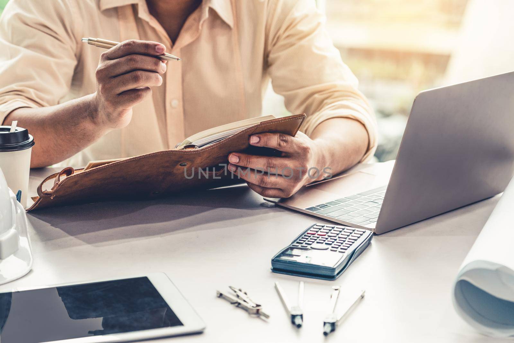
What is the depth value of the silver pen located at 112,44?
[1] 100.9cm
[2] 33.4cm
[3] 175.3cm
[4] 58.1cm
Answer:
1
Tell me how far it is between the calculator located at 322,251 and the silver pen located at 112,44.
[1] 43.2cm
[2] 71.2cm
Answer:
1
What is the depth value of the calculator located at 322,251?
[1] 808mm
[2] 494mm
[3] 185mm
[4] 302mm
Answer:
1
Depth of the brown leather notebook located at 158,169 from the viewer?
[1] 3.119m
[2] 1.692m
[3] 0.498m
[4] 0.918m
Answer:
4
